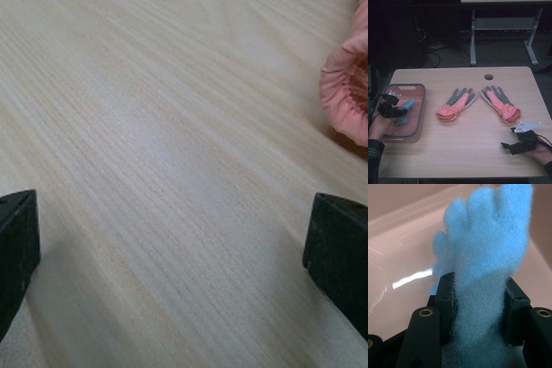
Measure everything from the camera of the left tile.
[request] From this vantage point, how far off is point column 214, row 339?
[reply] 9.3 cm, roughly.
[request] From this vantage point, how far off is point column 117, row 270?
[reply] 9.9 cm, roughly.
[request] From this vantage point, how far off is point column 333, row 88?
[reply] 11.7 cm, roughly.
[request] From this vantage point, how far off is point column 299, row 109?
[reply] 13.9 cm, roughly.
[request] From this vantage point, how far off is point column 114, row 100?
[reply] 13.1 cm, roughly.
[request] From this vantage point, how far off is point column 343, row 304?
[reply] 7.9 cm, roughly.
